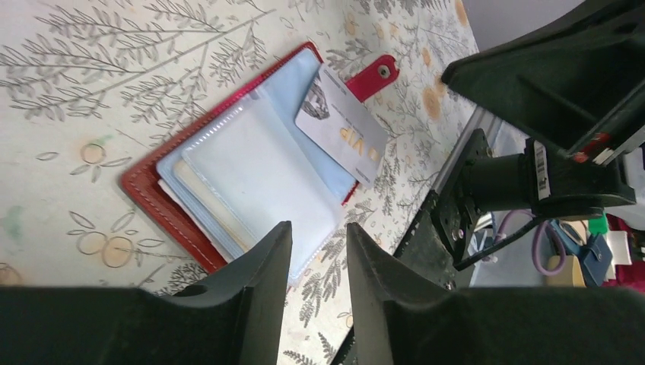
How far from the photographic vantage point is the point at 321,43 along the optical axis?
0.248m

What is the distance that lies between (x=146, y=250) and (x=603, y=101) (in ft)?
0.803

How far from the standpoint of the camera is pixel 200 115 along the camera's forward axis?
0.171 metres

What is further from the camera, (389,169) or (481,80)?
(389,169)

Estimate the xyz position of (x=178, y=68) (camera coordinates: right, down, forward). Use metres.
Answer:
(-0.074, -0.060, 0.165)

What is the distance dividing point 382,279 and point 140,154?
12.3 centimetres

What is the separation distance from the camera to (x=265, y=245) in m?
0.111

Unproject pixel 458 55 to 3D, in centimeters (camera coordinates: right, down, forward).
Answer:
(18.7, -18.3, 45.4)

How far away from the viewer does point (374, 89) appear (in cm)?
25.4

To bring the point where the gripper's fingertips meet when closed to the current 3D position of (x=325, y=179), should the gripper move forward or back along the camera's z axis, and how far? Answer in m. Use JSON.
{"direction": "forward", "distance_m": 0.072}

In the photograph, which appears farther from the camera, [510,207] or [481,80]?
[510,207]

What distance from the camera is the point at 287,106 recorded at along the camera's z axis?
0.204 m

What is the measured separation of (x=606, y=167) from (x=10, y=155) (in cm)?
39.7

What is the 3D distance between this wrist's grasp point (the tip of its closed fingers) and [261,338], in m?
0.066

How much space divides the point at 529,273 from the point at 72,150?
62.8 cm

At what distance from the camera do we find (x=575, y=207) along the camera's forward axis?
29.6 cm

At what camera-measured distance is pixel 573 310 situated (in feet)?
0.105

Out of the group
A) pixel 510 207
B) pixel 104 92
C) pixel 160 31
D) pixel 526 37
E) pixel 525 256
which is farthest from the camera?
pixel 525 256

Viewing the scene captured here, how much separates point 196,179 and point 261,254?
0.075 meters

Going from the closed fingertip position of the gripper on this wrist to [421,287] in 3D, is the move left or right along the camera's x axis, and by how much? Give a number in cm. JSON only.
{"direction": "right", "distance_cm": 2.5}

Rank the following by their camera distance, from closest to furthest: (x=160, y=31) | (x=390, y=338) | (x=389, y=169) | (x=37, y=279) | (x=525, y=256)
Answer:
(x=390, y=338), (x=37, y=279), (x=160, y=31), (x=389, y=169), (x=525, y=256)

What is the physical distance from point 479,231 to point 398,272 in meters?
0.378

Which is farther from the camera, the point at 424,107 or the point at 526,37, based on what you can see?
the point at 424,107

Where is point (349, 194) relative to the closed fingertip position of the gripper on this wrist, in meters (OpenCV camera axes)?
(0.021, -0.013, 0.091)

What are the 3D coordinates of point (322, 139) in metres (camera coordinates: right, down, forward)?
(-0.001, -0.031, 0.221)

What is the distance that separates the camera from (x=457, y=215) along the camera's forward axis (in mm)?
355

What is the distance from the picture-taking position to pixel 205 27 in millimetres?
179
